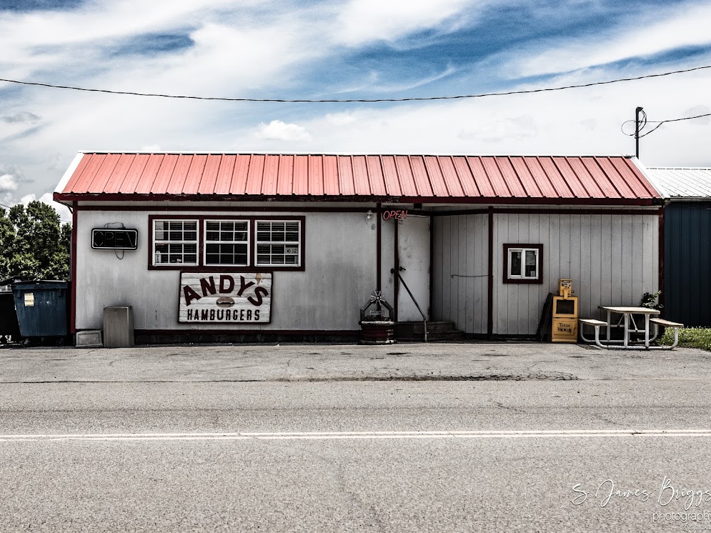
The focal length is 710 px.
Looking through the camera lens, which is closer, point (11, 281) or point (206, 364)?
point (206, 364)

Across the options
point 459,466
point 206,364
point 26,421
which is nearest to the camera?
point 459,466

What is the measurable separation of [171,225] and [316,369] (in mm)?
6029

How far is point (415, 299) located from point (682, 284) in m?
8.63

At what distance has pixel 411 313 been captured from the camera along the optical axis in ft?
53.0

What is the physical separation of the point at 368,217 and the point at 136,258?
5.15 metres

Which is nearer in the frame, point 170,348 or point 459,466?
point 459,466

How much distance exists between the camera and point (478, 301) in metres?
15.9

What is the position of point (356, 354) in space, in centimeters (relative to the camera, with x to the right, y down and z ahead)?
(1, 164, 1330)

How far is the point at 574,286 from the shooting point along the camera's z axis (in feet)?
51.9

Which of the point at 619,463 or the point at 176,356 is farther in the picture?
the point at 176,356

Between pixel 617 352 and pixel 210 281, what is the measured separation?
336 inches

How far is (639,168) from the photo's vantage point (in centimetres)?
1698

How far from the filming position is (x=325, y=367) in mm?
11459

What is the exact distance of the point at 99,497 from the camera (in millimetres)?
4771

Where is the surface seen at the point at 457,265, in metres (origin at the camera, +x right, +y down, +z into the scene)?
(2.33, -0.02, 16.21)

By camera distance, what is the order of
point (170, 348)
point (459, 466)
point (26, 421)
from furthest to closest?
point (170, 348)
point (26, 421)
point (459, 466)

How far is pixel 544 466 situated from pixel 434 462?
0.85 metres

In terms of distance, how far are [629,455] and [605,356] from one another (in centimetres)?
766

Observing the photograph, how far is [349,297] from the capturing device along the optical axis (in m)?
15.7

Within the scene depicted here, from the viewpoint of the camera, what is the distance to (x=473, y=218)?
631 inches

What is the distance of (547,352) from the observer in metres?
13.6

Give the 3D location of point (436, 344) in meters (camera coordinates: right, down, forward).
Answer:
(1.72, 1.65, 15.12)
